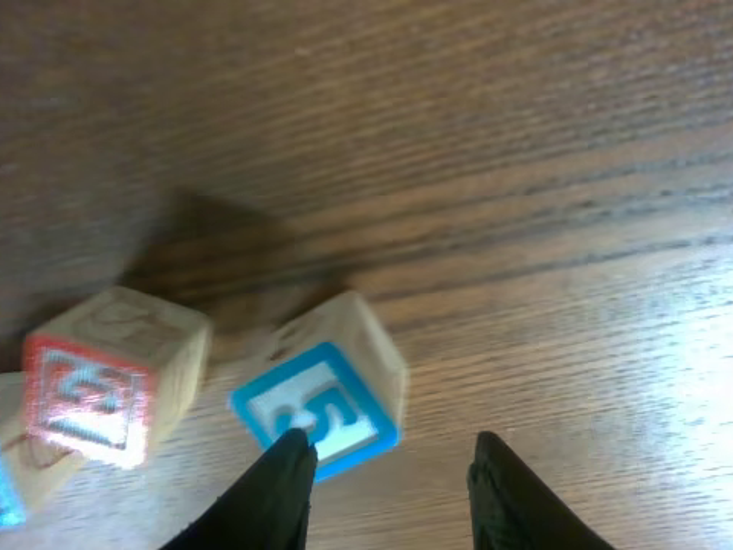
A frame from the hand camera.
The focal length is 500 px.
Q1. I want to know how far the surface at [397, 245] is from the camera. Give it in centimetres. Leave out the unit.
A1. 12.8

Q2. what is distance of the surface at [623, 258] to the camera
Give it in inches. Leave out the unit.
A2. 4.7

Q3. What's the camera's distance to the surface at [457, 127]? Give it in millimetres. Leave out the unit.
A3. 117

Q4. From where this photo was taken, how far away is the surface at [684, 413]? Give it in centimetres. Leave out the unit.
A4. 13.1

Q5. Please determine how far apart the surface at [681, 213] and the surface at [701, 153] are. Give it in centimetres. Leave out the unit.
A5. 1.4

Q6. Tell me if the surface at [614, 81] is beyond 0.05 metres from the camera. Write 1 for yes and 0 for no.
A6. 1

